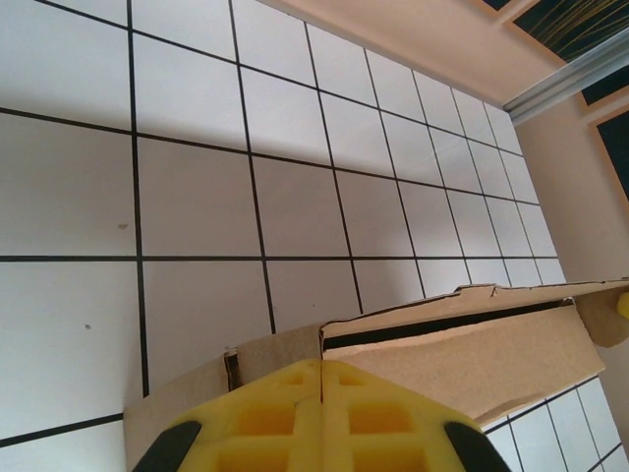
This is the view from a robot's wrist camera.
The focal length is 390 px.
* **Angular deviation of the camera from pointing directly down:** 41°
